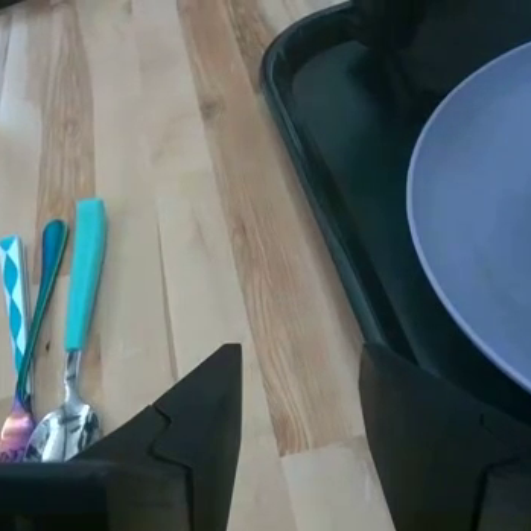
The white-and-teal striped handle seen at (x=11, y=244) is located 289 mm from the end effector's fingertips.
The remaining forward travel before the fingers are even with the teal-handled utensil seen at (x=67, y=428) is 118 mm.
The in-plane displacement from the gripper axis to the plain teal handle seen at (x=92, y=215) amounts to 119 mm left and 20 mm down.
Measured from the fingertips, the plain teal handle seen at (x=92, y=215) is 258 mm away.
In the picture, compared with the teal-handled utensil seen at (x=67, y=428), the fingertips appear higher.
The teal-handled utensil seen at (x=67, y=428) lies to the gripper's left.
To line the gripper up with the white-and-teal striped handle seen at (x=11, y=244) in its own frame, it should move 176 mm left and 40 mm down.
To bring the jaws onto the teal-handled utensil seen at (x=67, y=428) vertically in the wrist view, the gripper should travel 108 mm down.
